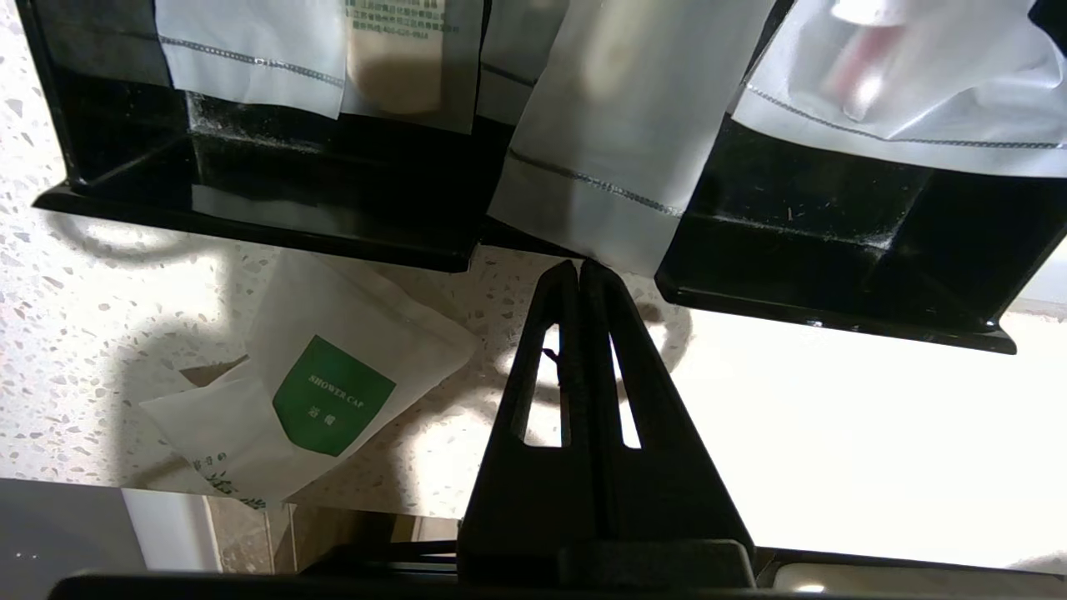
<question>depth from camera for the white packet at pixel 253,51
[A] 4.7 in
[B] 10.2 in</question>
<answer>[A]</answer>
<question>Quick one: is the green label at pixel 331,397 under 2 in wide?
[A] Yes
[B] No</question>
<answer>[A]</answer>
<question>Could you estimate how far the green label at pixel 331,397 is from the camera?
[A] 11.3 in
[B] 3.2 in
[C] 6.0 in
[D] 1.7 in</question>
<answer>[C]</answer>
